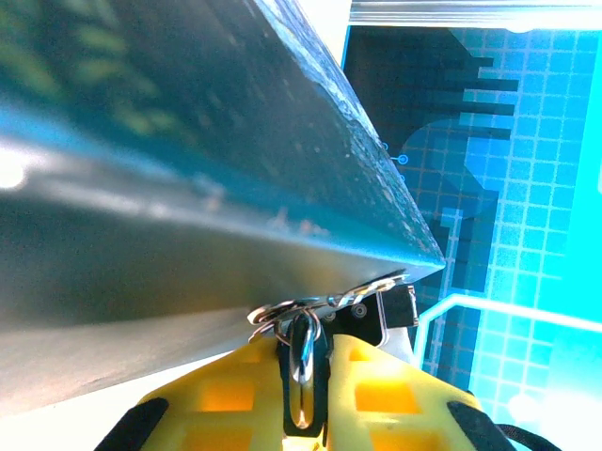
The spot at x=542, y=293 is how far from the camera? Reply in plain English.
From the lens, the spot at x=542, y=293 is about 58.6 cm away.

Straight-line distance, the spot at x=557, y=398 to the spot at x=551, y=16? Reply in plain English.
The distance from the spot at x=557, y=398 to the spot at x=551, y=16 is 62.0 cm.

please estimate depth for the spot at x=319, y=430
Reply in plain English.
The camera sees the spot at x=319, y=430 at a depth of 7.0 cm.

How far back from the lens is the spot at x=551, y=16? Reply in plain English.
The camera sees the spot at x=551, y=16 at a depth of 60.3 cm.

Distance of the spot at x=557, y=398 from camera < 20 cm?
No

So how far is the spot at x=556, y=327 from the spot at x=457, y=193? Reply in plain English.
A straight line from the spot at x=556, y=327 to the spot at x=457, y=193 would be 26.3 cm long.

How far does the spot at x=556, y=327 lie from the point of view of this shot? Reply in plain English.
Along the camera's viewing axis, the spot at x=556, y=327 is 57.6 cm out.

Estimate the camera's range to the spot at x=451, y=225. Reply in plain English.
Measured from the camera, the spot at x=451, y=225 is 63.5 cm away.

